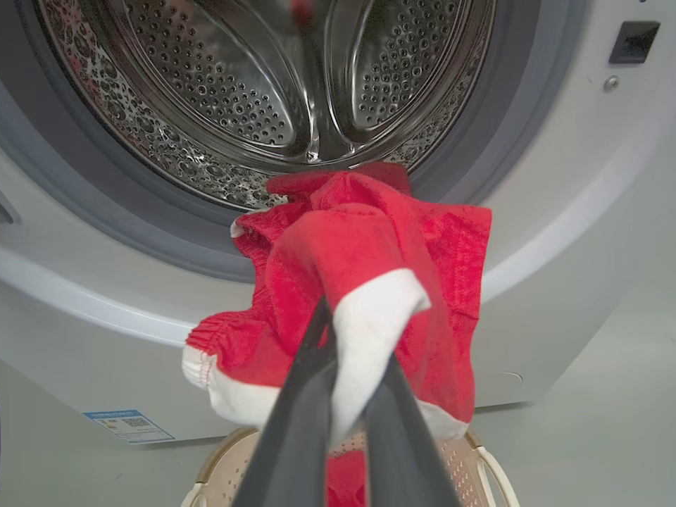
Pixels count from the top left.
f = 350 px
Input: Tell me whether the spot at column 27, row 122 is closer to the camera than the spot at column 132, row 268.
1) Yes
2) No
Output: 1)
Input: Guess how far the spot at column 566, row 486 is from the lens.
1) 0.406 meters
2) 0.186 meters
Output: 1)
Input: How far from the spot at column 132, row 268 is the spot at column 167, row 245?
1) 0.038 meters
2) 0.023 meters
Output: 1)
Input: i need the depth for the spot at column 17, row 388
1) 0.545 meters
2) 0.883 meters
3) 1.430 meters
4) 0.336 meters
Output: 1)
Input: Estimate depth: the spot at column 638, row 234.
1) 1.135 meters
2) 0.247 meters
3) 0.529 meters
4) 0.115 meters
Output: 2)
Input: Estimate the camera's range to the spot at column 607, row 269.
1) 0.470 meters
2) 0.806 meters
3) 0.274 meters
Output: 3)
